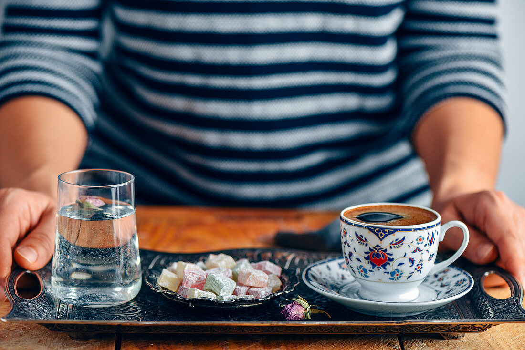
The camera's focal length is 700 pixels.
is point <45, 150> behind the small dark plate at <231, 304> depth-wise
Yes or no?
Yes.
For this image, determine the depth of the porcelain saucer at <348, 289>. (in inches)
Approximately 20.0in.
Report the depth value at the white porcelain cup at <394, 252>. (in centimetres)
Approximately 46.8cm.
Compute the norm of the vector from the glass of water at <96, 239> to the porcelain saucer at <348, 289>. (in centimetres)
Approximately 18.3cm.
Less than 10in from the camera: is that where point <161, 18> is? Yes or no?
No.
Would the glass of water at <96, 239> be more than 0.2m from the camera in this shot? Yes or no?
Yes.
